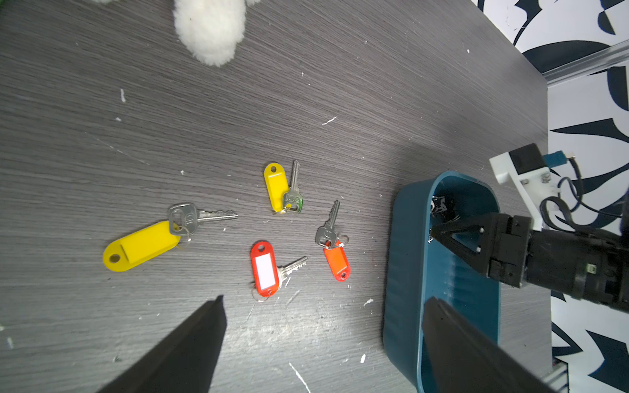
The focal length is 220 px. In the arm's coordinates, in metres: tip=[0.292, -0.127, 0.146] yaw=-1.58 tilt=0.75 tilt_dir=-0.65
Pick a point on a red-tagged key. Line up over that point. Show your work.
Red-tagged key: pixel (335, 255)
Going straight down, the gripper lands at: (252, 261)
Offset right in the image ≈ 0.093 m
Offset up in the image ≈ -0.003 m
Image right, in the arm's axes = (cos(yaw), sin(yaw)) = (cos(-1.58), sin(-1.58)) = (-0.009, -1.000)
Image up, in the arm's axes = (-sin(yaw), cos(yaw)) = (1.000, -0.009)
Move = offset right · image right + offset up · image up = 0.093 · (-0.009, -1.000) + (-0.003) · (1.000, -0.009) = (-0.004, -0.093) m
Goal = tip + move = (0.292, -0.127) + (-0.004, -0.093) = (0.288, -0.220) m
Distance to move = √((-0.004)² + (-0.093)²) = 0.093 m
Already lined up (within 0.02 m)? 0.093 ≥ 0.02, so no
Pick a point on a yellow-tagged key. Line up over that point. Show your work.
Yellow-tagged key: pixel (132, 250)
Going straight down, the gripper lands at: (252, 261)
Offset right in the image ≈ -0.090 m
Offset up in the image ≈ 0.016 m
Image right, in the arm's axes = (cos(yaw), sin(yaw)) = (cos(-1.58), sin(-1.58)) = (-0.009, -1.000)
Image up, in the arm's axes = (-sin(yaw), cos(yaw)) = (1.000, -0.009)
Move = offset right · image right + offset up · image up = -0.090 · (-0.009, -1.000) + 0.016 · (1.000, -0.009) = (0.017, 0.090) m
Goal = tip + move = (0.292, -0.127) + (0.017, 0.090) = (0.309, -0.037) m
Distance to move = √(0.017² + 0.090²) = 0.092 m
Already lined up (within 0.02 m)? 0.092 ≥ 0.02, so no
